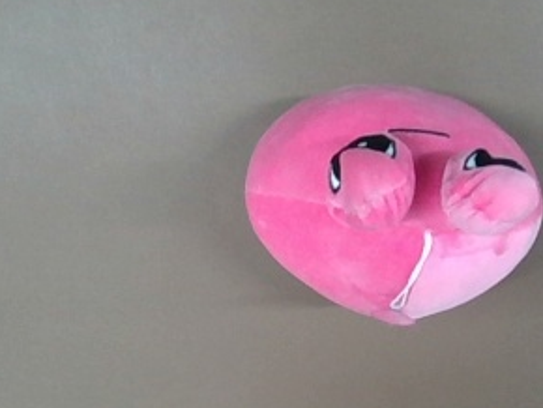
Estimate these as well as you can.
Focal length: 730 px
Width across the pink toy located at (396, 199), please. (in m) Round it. About 0.17 metres.
